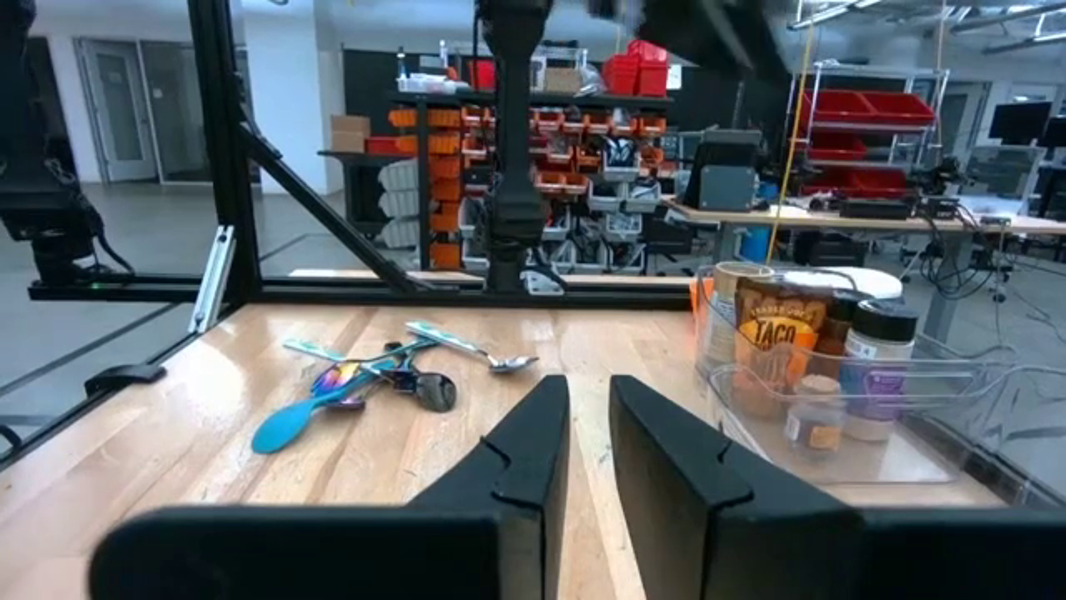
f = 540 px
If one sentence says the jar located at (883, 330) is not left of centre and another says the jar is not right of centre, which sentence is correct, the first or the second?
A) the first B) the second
A)
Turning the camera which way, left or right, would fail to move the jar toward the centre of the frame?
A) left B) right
A)
